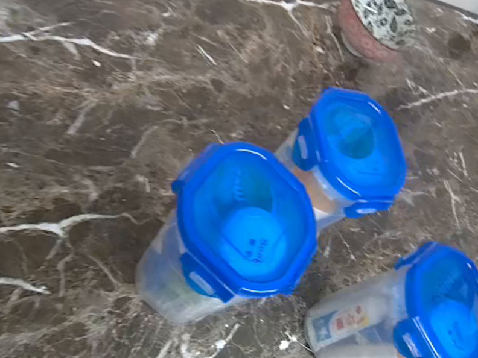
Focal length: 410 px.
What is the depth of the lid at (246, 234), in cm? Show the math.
Real size ≈ 8.3 cm
Edges: (235, 143), (255, 296)
Size in pixels = sqrt((255 - 235)^2 + (296 - 143)^2) = 154 px
Depth = focal length * real size / size in pixels = 410 * 8.3 / 154 = 22.1 cm
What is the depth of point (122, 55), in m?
0.390
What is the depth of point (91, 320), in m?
0.307
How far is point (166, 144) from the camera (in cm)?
38.2
